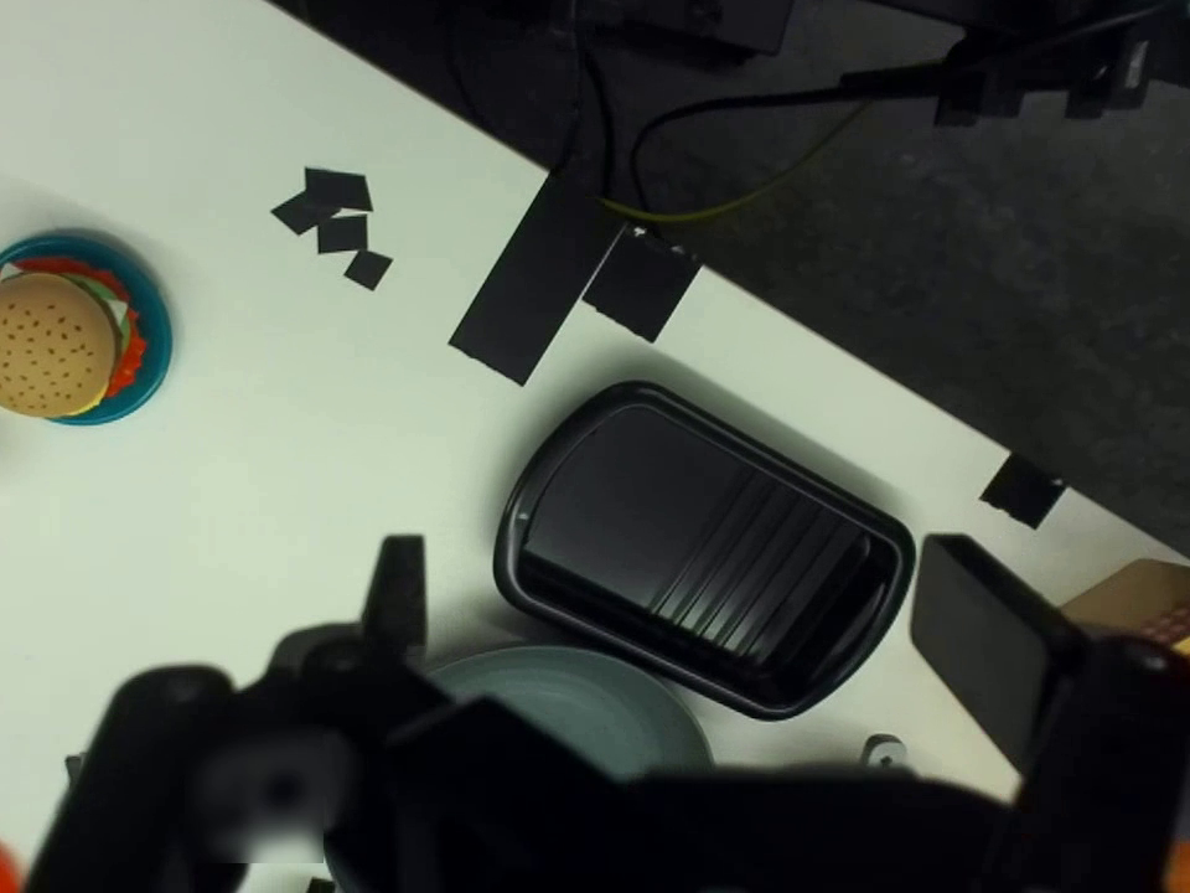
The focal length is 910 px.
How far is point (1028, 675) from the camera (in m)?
0.126
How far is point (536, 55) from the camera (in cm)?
118.4
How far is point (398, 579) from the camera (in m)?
0.139
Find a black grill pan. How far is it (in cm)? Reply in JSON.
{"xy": [648, 521], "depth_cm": 54.6}
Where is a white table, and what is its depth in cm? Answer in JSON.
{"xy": [252, 496], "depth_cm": 52.4}
